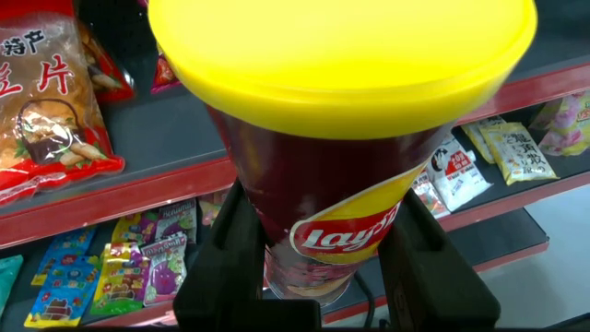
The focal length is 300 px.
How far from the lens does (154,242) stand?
745 millimetres

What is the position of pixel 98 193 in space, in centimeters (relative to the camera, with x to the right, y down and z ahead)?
(-22.8, 2.3, 34.7)

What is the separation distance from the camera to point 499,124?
0.875 metres

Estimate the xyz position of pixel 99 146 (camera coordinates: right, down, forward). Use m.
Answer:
(-0.232, -0.032, 0.355)

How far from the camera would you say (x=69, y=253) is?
76.2cm

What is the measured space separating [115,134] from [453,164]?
752mm

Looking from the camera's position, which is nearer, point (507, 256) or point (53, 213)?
point (53, 213)

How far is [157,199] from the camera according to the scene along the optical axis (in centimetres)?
36.4

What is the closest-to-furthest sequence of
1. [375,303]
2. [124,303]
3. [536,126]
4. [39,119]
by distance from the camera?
[39,119] → [124,303] → [536,126] → [375,303]

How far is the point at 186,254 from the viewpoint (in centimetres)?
72.4

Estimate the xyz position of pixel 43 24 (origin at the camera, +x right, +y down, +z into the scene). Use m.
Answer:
(-0.310, -0.185, 0.370)

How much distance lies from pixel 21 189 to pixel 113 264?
1.465ft

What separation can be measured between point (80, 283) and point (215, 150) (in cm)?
62.8

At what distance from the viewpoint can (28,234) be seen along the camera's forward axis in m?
0.356

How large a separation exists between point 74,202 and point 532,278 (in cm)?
144.8

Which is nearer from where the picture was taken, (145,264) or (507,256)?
(145,264)

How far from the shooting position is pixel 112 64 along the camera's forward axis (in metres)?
0.447

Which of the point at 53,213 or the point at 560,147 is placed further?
the point at 560,147

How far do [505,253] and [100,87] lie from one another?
130.0 cm

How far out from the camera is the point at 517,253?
1.094 metres

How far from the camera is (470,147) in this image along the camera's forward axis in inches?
33.18

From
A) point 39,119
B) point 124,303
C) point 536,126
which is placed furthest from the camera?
point 536,126

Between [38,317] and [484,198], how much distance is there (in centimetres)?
110.1
